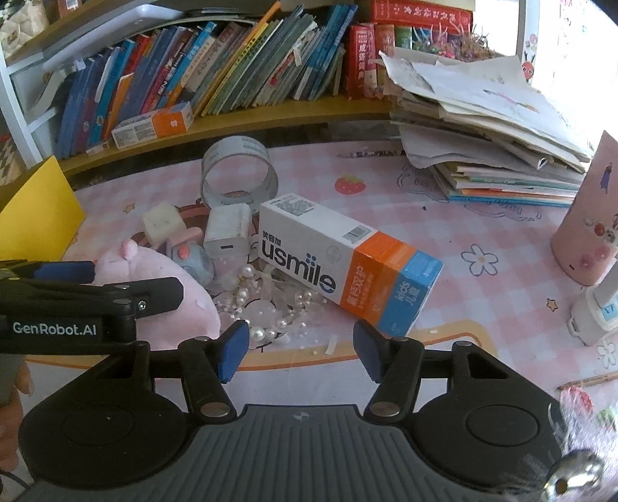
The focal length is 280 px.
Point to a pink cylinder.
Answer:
[586, 216]

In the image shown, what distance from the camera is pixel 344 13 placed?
0.346 m

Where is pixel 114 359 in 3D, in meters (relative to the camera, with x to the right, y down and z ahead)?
(-0.062, 0.034, 0.078)

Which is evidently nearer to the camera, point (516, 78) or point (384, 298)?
point (384, 298)

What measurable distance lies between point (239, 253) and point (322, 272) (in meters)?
0.098

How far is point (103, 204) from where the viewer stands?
38.0cm

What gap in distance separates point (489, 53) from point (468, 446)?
58.3cm

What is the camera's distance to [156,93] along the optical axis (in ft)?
1.343

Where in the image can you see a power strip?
(594, 312)

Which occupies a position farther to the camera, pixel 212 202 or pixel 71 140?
pixel 71 140

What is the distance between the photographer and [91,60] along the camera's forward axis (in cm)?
33.3

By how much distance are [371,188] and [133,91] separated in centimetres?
45.3

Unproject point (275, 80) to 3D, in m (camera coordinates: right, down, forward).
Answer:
(-0.040, -0.302, 0.428)

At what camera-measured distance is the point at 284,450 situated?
4.5cm

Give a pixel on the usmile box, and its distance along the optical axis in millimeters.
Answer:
(339, 262), 201 millimeters

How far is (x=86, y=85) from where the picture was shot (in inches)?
14.28

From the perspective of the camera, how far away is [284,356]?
0.677ft

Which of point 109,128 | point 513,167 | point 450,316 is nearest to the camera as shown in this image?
point 450,316

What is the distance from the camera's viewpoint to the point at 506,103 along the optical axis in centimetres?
26.6

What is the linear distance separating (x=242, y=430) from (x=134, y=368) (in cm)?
3.9

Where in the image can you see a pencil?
[586,380]
